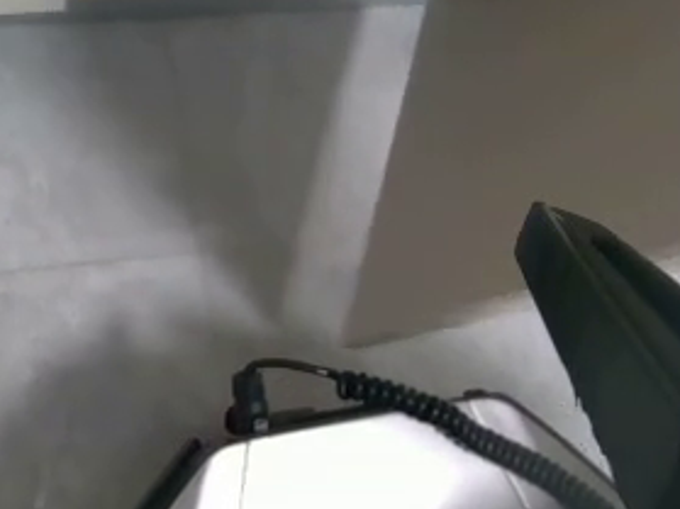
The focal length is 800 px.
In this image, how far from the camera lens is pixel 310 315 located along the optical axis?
2.823 feet

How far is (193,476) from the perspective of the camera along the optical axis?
538 millimetres

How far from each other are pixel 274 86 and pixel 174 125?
126mm

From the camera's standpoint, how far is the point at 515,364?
0.945m

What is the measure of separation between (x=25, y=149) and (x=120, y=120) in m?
0.106

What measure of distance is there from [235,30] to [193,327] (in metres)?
0.339

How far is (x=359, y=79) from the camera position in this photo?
0.940m

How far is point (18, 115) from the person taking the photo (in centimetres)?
78.2

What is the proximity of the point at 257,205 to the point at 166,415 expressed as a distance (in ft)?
0.802

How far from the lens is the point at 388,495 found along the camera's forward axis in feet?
1.930

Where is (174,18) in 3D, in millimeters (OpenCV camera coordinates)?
(-181, -260, 861)

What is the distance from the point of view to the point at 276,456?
561 millimetres

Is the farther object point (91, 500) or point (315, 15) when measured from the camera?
point (315, 15)

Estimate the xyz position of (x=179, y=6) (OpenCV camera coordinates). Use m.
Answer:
(-0.168, -0.260, 0.822)

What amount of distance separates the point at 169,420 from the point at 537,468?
0.345 metres

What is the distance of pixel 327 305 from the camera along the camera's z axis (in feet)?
2.856

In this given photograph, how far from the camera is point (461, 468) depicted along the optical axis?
0.611m

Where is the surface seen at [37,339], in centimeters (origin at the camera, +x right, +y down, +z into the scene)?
(-29.6, 8.4, 74.5)

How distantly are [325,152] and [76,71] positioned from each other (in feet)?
0.941
